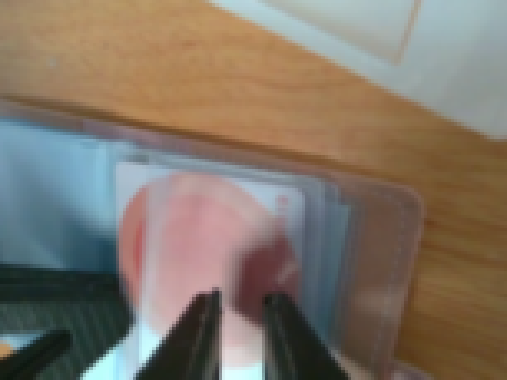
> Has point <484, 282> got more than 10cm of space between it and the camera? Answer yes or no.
no
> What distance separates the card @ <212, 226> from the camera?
10.1cm
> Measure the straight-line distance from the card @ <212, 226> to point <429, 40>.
6.2cm
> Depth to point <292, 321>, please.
7.8cm
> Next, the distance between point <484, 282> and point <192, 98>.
7.8cm
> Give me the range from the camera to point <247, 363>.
10.7cm
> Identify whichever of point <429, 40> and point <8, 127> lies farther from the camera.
point <8, 127>
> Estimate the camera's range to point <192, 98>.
10.5cm
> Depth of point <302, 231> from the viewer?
9.3cm
